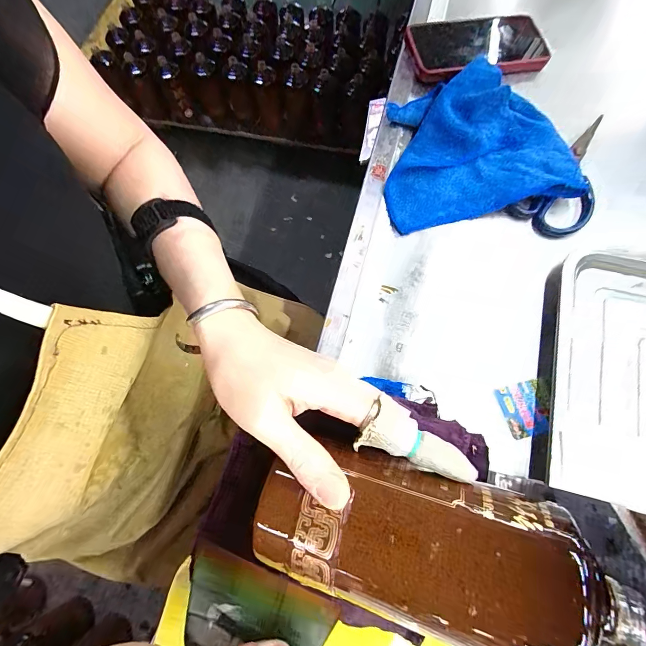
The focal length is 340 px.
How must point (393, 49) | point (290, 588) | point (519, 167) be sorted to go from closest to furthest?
point (290, 588) < point (519, 167) < point (393, 49)

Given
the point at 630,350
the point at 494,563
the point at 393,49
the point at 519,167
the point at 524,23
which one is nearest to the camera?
the point at 494,563

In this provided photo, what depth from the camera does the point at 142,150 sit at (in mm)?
286

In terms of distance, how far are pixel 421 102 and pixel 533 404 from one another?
344mm

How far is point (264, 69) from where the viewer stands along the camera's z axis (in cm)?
100.1

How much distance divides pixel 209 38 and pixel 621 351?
1337mm

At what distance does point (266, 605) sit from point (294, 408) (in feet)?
0.340

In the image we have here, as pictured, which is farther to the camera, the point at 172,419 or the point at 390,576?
the point at 172,419

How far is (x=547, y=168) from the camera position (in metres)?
0.361

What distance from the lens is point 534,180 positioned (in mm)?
354

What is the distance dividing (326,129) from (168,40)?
0.557 metres

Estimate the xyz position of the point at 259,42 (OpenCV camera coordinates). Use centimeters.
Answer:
(-20.3, -89.3, 109.5)

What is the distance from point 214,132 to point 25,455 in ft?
4.039

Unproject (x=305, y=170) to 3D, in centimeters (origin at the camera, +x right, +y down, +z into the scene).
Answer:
(-5.8, -50.6, 114.3)

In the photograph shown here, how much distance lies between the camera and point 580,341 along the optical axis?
1.040 feet

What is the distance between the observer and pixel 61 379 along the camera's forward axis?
16.1 centimetres

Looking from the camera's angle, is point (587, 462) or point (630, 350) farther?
point (630, 350)

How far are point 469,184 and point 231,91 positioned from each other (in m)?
1.036

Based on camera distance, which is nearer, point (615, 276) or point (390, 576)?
point (390, 576)

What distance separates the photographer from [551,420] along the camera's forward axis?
0.293m

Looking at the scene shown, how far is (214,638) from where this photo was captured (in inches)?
7.16

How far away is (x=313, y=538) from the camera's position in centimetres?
17.8

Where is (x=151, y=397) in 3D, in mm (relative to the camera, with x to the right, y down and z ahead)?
(-161, 70, 322)
